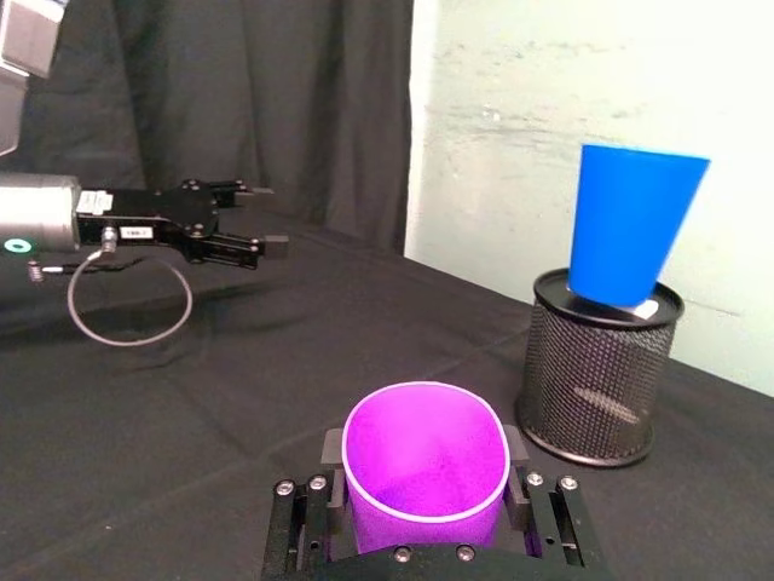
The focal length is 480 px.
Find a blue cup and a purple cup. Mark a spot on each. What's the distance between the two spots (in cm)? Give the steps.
Blue cup: pixel (635, 194), depth ≈ 22.3 cm
Purple cup: pixel (426, 456), depth ≈ 17.0 cm
Difference across the image ≈ 14.7 cm
Depth difference = 22.3 - 17.0 = 5.3 cm
Distance = sqrt(difference across the image^2 + depth difference^2) = sqrt(14.7^2 + 5.3^2) = 15.6 cm
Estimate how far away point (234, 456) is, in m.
0.284
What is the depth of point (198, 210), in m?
0.380
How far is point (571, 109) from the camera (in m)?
0.737
